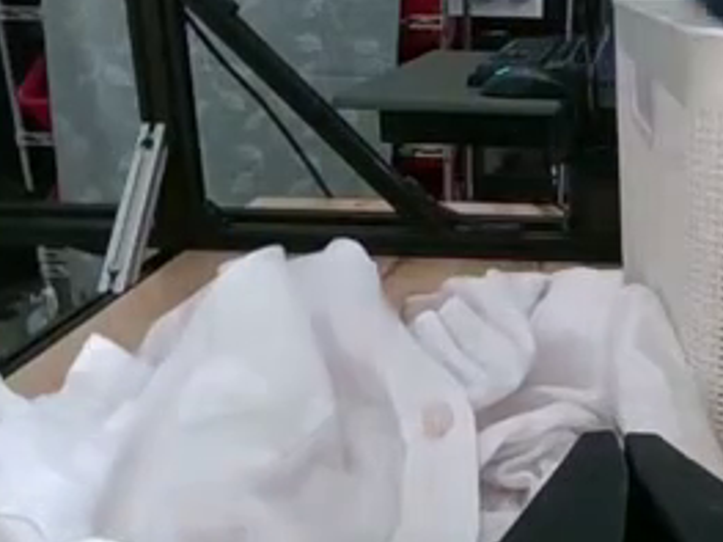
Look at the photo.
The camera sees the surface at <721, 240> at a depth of 276 millimeters.
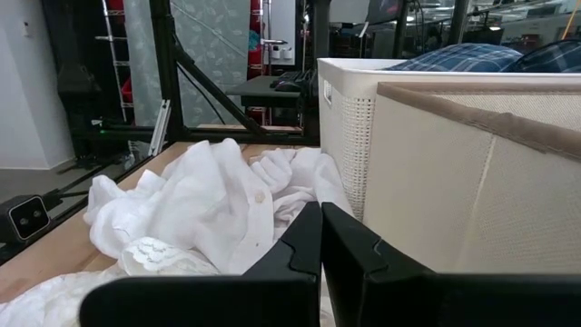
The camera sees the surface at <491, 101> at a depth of 265 millimeters.
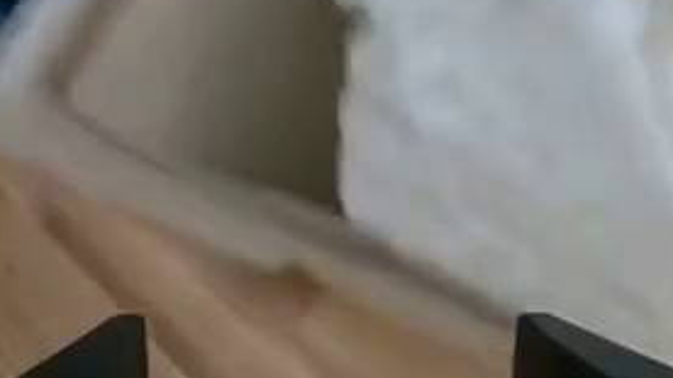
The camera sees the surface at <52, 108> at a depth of 250 millimeters.
